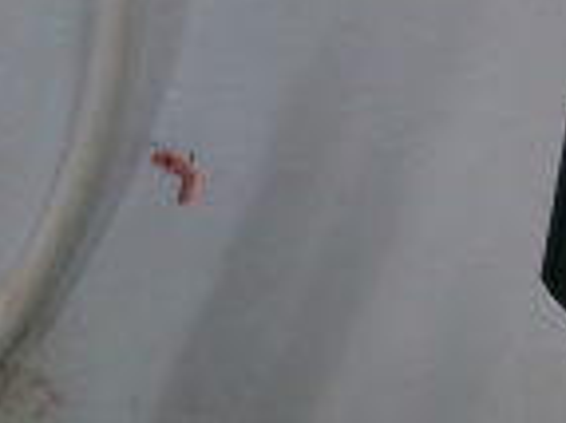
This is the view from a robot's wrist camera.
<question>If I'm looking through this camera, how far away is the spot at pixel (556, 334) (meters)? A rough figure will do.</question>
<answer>0.18 meters.</answer>
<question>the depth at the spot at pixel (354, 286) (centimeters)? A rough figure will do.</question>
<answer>17 centimeters.</answer>
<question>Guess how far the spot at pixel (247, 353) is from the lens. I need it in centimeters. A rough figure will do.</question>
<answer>17 centimeters.</answer>
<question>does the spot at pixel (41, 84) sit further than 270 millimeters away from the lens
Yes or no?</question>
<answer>No.</answer>
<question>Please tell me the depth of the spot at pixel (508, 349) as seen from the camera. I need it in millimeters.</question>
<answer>175 millimeters.</answer>
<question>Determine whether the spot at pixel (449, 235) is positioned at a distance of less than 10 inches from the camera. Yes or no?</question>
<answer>Yes.</answer>
